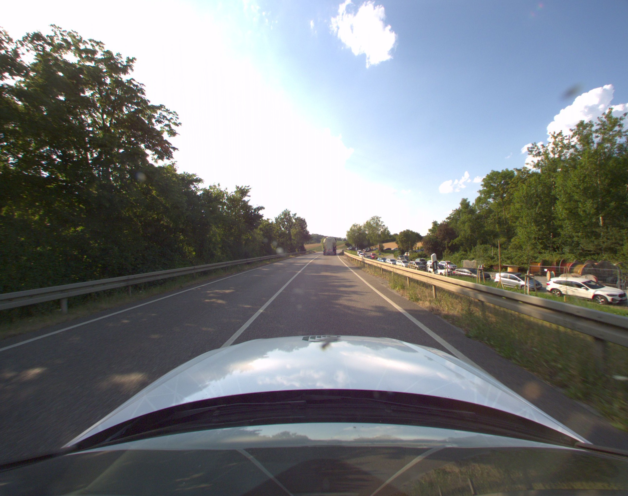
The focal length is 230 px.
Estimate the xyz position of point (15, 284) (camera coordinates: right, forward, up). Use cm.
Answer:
(-919, 712, -115)

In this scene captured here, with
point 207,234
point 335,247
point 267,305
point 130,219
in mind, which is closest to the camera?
point 267,305

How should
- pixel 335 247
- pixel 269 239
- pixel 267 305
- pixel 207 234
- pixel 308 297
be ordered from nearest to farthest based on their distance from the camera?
pixel 267 305, pixel 308 297, pixel 207 234, pixel 269 239, pixel 335 247

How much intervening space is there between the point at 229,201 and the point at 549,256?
44.8 meters

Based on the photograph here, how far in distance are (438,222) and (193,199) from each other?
62.4 meters

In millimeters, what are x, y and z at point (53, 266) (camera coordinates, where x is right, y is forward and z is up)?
(-9264, 8207, -666)

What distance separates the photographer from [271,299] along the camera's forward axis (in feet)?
24.0

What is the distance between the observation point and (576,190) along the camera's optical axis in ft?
98.6

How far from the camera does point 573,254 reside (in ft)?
108

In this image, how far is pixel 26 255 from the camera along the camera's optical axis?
24.5 feet

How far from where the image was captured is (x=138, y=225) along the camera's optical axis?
12.5 meters

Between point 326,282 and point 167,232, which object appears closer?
point 326,282

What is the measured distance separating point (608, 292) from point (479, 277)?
8.36 m

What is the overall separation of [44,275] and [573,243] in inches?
1989

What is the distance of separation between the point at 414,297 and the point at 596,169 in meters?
39.6

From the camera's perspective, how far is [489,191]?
49.9 metres

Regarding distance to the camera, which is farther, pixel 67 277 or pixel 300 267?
pixel 300 267

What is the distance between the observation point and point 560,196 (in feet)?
104

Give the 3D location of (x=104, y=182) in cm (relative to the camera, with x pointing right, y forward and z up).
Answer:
(-809, 888, 238)

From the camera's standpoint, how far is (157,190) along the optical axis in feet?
36.6

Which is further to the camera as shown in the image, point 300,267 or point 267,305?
point 300,267

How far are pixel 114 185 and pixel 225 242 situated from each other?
12822mm

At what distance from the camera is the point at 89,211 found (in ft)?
29.8
